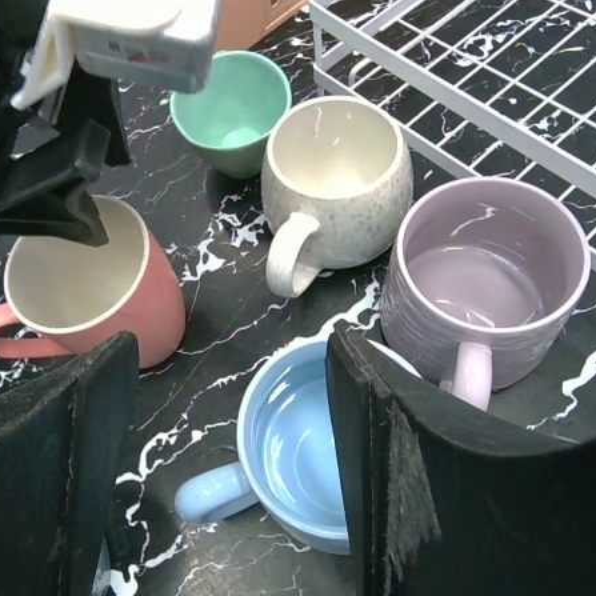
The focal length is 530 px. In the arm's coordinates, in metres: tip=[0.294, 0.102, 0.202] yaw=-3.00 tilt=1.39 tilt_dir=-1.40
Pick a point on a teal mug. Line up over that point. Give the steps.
Teal mug: at (226, 122)
Going straight down, the gripper lands at: (281, 435)
Gap right in the picture ≈ -0.041 m
Gap up in the picture ≈ 0.258 m
Picture right, in the arm's axes = (cos(yaw), sin(yaw)) = (cos(-3.00), sin(-3.00)) = (-0.990, -0.141)
Picture up, in the arm's axes = (-sin(yaw), cos(yaw)) = (0.141, -0.990)
Move = gap right * picture right + gap up * picture up = -0.041 * (-0.990, -0.141) + 0.258 * (0.141, -0.990) = (0.077, -0.250) m
Target = tip + move = (0.294, 0.102) + (0.077, -0.250) = (0.371, -0.148) m
Distance to move = sqrt(0.077^2 + (-0.250)^2) = 0.262 m
Lined up before moving (within 0.02 m)? 0.262 >= 0.02, so no
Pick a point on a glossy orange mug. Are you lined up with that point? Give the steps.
Glossy orange mug: at (75, 292)
Going straight down, the gripper lands at: (281, 435)
Gap right in the picture ≈ -0.119 m
Gap up in the picture ≈ 0.088 m
Picture right, in the arm's axes = (cos(yaw), sin(yaw)) = (cos(-3.00), sin(-3.00)) = (-0.990, -0.141)
Picture up, in the arm's axes = (-sin(yaw), cos(yaw)) = (0.141, -0.990)
Move = gap right * picture right + gap up * picture up = -0.119 * (-0.990, -0.141) + 0.088 * (0.141, -0.990) = (0.130, -0.070) m
Target = tip + move = (0.294, 0.102) + (0.130, -0.070) = (0.424, 0.032) m
Distance to move = sqrt(0.130^2 + (-0.070)^2) = 0.148 m
Lined up (within 0.02 m)? 0.148 >= 0.02, so no
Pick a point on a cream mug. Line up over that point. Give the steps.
Cream mug: at (335, 182)
Going straight down, the gripper lands at: (281, 435)
Gap right in the picture ≈ 0.039 m
Gap up in the picture ≈ 0.162 m
Picture right, in the arm's axes = (cos(yaw), sin(yaw)) = (cos(-3.00), sin(-3.00)) = (-0.990, -0.141)
Picture up, in the arm's axes = (-sin(yaw), cos(yaw)) = (0.141, -0.990)
Move = gap right * picture right + gap up * picture up = 0.039 * (-0.990, -0.141) + 0.162 * (0.141, -0.990) = (-0.016, -0.166) m
Target = tip + move = (0.294, 0.102) + (-0.016, -0.166) = (0.278, -0.064) m
Distance to move = sqrt((-0.016)^2 + (-0.166)^2) = 0.167 m
Lined up before moving (within 0.02 m)? 0.167 >= 0.02, so no
